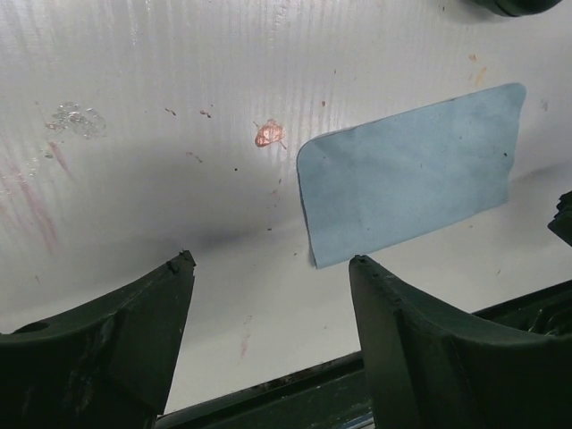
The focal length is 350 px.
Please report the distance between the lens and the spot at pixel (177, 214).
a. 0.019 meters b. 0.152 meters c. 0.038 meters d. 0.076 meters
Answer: b.
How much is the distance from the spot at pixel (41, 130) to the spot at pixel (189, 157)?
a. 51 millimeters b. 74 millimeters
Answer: a.
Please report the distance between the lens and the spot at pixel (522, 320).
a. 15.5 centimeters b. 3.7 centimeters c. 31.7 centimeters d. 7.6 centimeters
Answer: c.
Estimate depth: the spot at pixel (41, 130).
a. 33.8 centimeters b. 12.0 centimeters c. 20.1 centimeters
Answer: b.
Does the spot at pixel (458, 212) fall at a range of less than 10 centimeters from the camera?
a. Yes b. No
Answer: b.
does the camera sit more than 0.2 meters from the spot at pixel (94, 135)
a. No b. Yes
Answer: a.
